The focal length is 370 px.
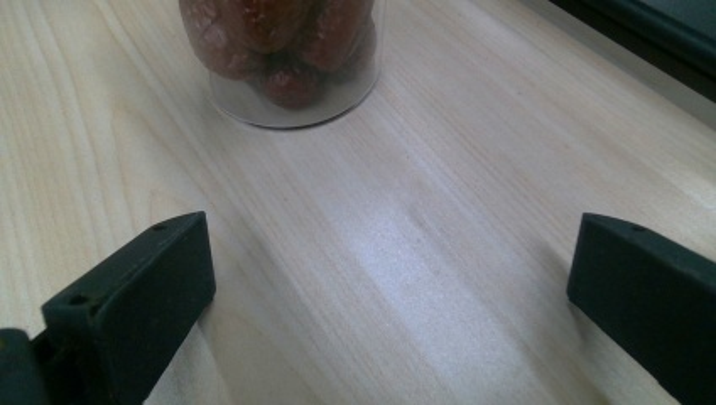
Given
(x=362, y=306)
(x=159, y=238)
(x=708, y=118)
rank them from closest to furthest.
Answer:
1. (x=159, y=238)
2. (x=362, y=306)
3. (x=708, y=118)

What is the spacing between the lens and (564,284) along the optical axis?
9.7 cm

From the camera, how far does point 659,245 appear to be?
6.6 cm

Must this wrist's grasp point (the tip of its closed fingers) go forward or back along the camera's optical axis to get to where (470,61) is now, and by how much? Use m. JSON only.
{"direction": "forward", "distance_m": 0.022}

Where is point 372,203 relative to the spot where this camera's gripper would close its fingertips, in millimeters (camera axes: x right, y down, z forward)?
(-4, -6, -5)

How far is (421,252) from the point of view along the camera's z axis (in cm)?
10.1

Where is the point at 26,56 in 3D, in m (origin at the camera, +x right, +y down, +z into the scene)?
(-0.123, -0.054, 0.135)

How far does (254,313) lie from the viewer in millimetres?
94

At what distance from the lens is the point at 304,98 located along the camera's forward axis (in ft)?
0.367

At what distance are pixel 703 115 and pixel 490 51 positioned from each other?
0.073 metres

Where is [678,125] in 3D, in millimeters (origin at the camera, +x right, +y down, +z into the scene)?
(106, -25, 121)

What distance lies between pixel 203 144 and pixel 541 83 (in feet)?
0.385

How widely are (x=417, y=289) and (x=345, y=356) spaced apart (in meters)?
0.025

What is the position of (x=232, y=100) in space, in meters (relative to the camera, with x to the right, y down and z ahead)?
(-0.040, -0.032, 0.116)

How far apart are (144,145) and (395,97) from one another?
8.4 centimetres

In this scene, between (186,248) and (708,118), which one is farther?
(708,118)

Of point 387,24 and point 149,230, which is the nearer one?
point 149,230

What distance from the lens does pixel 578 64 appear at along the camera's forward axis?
0.438ft

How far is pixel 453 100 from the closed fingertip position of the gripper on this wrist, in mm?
50

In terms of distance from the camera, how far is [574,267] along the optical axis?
0.080 metres

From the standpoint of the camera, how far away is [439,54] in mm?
136

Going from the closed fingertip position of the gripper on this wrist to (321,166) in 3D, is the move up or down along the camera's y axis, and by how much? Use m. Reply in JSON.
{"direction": "up", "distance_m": 0.018}

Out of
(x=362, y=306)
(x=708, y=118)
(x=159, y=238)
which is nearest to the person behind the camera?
(x=159, y=238)

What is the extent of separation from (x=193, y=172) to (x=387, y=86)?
0.231 feet

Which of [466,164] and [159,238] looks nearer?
[159,238]

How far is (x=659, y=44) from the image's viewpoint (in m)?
0.125

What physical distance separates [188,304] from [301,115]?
66 millimetres
